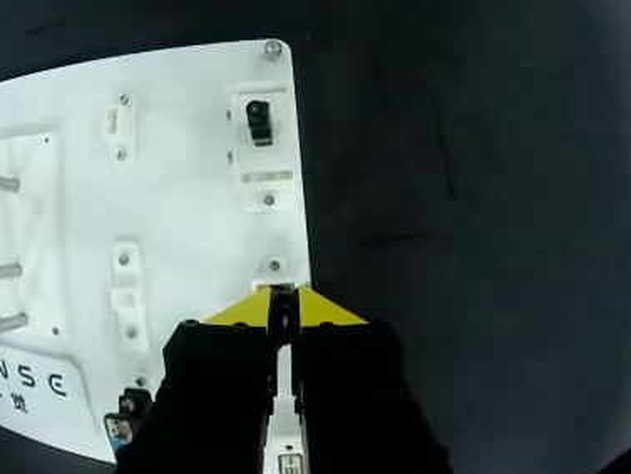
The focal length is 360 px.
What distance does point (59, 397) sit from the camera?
16.2cm

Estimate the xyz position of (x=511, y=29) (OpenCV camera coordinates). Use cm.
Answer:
(14.1, -13.6, 18.8)

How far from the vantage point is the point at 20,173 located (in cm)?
15.3

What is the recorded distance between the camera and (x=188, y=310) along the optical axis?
0.169 meters

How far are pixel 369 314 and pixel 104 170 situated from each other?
160mm

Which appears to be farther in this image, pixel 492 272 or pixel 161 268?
pixel 492 272

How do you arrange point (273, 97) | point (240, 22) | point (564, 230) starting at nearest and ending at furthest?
point (273, 97)
point (240, 22)
point (564, 230)

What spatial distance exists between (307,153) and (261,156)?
34 millimetres

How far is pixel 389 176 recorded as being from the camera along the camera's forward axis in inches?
7.20

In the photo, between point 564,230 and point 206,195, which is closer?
point 206,195

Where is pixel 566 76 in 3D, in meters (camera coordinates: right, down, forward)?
(0.189, -0.106, 0.194)

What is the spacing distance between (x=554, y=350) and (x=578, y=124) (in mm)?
160

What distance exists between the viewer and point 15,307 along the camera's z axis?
6.12 inches

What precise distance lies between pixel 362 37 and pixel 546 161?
0.143 metres

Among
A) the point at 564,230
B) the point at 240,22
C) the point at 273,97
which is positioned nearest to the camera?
the point at 273,97

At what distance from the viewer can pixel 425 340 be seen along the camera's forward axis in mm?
188

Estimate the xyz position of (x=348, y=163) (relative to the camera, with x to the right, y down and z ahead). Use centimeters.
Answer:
(1.7, -3.8, 18.1)

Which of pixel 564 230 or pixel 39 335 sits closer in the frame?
pixel 39 335

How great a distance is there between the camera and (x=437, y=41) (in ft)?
0.602

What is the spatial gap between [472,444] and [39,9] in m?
0.433

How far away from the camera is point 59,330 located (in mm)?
159

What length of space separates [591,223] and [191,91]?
27.6 cm

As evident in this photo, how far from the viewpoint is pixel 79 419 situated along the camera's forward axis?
16.4cm
